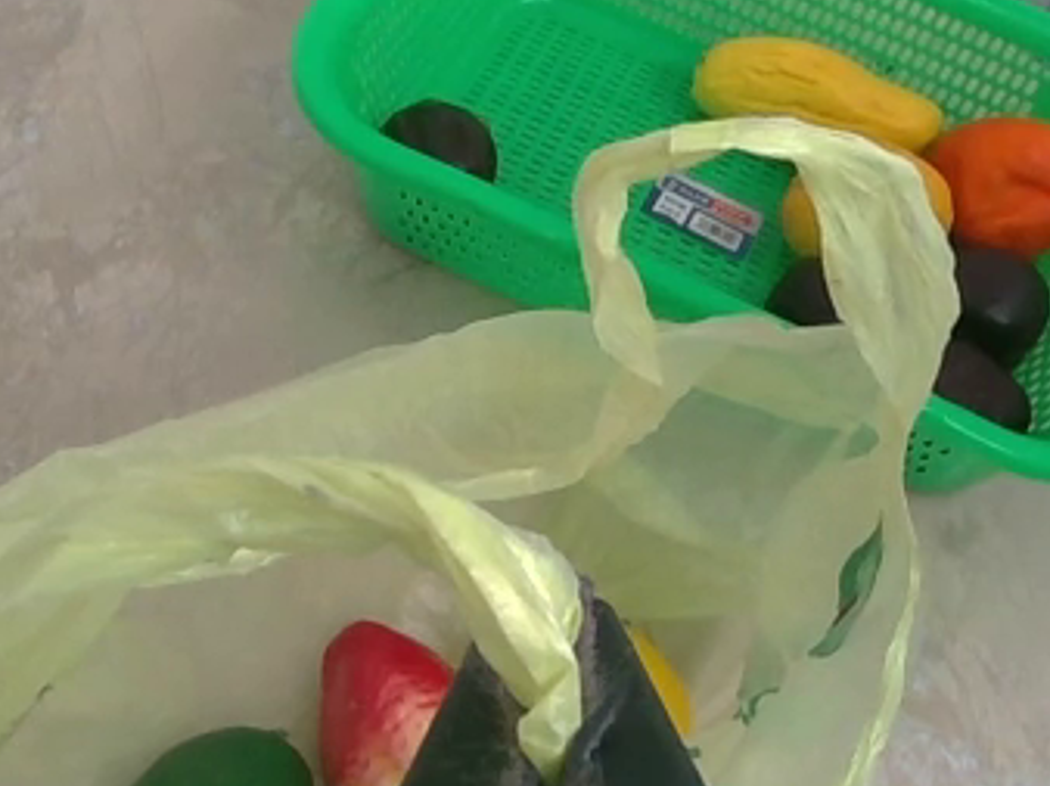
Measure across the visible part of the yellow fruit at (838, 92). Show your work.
Physical size ≈ 12.1 cm
Edges: (700, 67), (938, 110)
Apparent size = √((938 − 700)² + (110 − 67)²) = 242 px
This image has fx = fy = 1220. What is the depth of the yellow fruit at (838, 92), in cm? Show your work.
Depth = focal length × physical size / apparent size = 1220 × 12.1 / 242 = 61.0 cm
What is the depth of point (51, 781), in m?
0.394
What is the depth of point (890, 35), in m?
0.618
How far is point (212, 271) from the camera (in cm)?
53.0
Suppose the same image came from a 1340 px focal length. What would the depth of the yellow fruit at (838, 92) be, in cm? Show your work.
Depth = focal length × physical size / apparent size = 1340 × 12.1 / 242 = 67.0 cm
